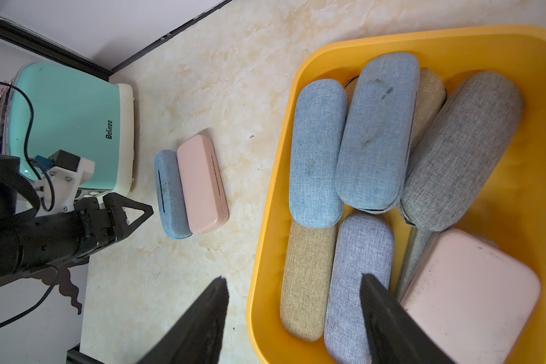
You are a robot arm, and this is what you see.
<question>Does the left side of the frame lie nearer to the yellow tub at (524, 212) than the right side does? Format: JSON</question>
<answer>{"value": "no"}</answer>
<question>Suppose the photo fades out column by column, beginning on the right. Is the yellow tub at (524, 212) gone before the middle of the picture? Format: JSON</question>
<answer>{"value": "yes"}</answer>
